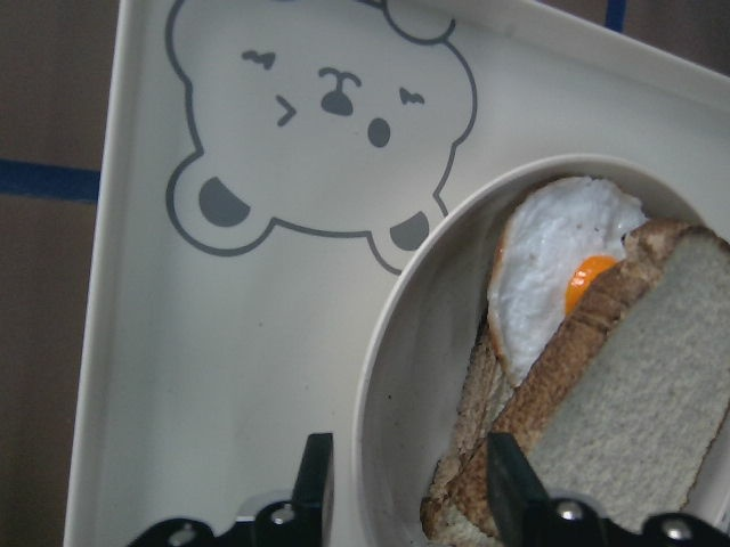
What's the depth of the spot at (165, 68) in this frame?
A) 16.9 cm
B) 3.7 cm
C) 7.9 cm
A
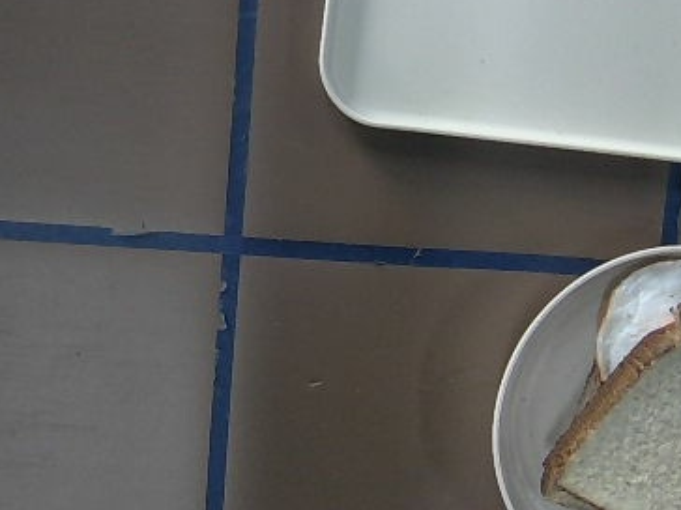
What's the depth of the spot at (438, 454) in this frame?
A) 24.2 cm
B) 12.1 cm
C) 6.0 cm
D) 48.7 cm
D
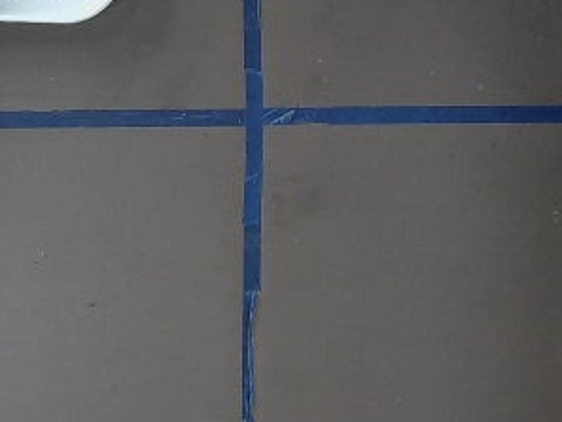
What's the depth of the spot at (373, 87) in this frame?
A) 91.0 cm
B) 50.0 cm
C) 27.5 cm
B
